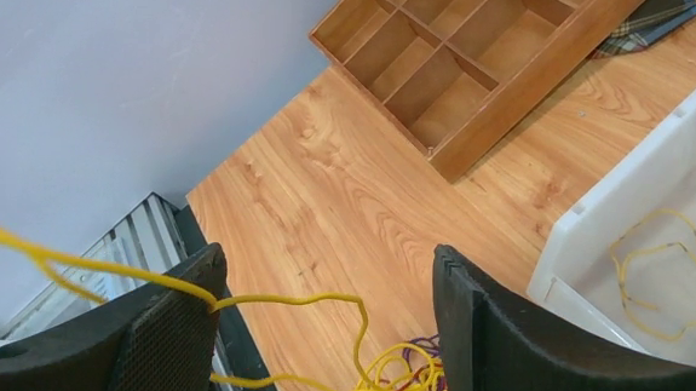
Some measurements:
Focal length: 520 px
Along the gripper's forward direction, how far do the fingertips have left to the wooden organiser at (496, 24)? 14 inches
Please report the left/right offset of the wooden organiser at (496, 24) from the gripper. 6 inches right
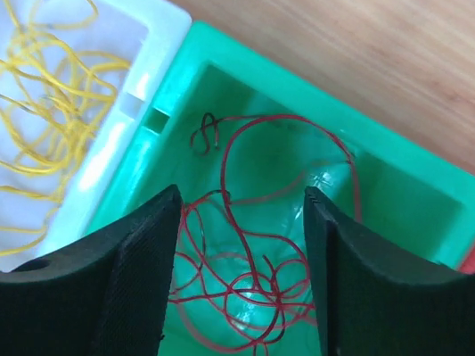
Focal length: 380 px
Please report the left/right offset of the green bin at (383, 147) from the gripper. 2 inches right
